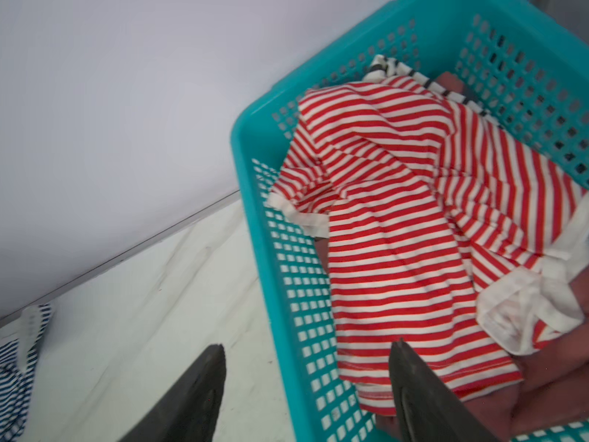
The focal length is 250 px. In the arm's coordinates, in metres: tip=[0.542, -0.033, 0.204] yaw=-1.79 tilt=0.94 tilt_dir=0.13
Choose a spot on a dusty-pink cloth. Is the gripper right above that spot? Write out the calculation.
Dusty-pink cloth: pixel (586, 344)
Going straight down, the gripper lands at: (368, 343)
Error right in the image ~ 0.134 m
Error up in the image ~ 0.003 m
Image right, in the arm's axes = (cos(yaw), sin(yaw)) = (cos(-1.79), sin(-1.79)) = (-0.217, -0.976)
Image up, in the arm's axes = (-sin(yaw), cos(yaw)) = (0.976, -0.217)
Move = error right * image right + error up * image up = 0.134 * (-0.217, -0.976) + 0.003 * (0.976, -0.217) = (-0.026, -0.131) m
New position = tip + move = (0.542, -0.033) + (-0.026, -0.131) = (0.516, -0.164) m
Length of the move = sqrt((-0.026)**2 + (-0.131)**2) = 0.134 m
Lined up (within 0.02 m)? 0.134 >= 0.02, so no
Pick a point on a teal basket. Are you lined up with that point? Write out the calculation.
Teal basket: pixel (257, 192)
Going straight down, the gripper lands at: (368, 343)
Error right in the image ~ -0.086 m
Error up in the image ~ 0.121 m
Image right, in the arm's axes = (cos(yaw), sin(yaw)) = (cos(-1.79), sin(-1.79)) = (-0.217, -0.976)
Image up, in the arm's axes = (-sin(yaw), cos(yaw)) = (0.976, -0.217)
Move = error right * image right + error up * image up = -0.086 * (-0.217, -0.976) + 0.121 * (0.976, -0.217) = (0.137, 0.058) m
New position = tip + move = (0.542, -0.033) + (0.137, 0.058) = (0.679, 0.025) m
Length of the move = sqrt(0.137**2 + 0.058**2) = 0.149 m
Lined up (within 0.02 m)? 0.149 >= 0.02, so no
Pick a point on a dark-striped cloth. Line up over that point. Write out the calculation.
Dark-striped cloth: pixel (394, 70)
Going straight down, the gripper lands at: (368, 343)
Error right in the image ~ 0.049 m
Error up in the image ~ 0.216 m
Image right, in the arm's axes = (cos(yaw), sin(yaw)) = (cos(-1.79), sin(-1.79)) = (-0.217, -0.976)
Image up, in the arm's axes = (-sin(yaw), cos(yaw)) = (0.976, -0.217)
Move = error right * image right + error up * image up = 0.049 * (-0.217, -0.976) + 0.216 * (0.976, -0.217) = (0.200, -0.095) m
New position = tip + move = (0.542, -0.033) + (0.200, -0.095) = (0.742, -0.128) m
Length of the move = sqrt(0.200**2 + (-0.095)**2) = 0.221 m
Lined up before moving (within 0.02 m)? 0.221 >= 0.02, so no
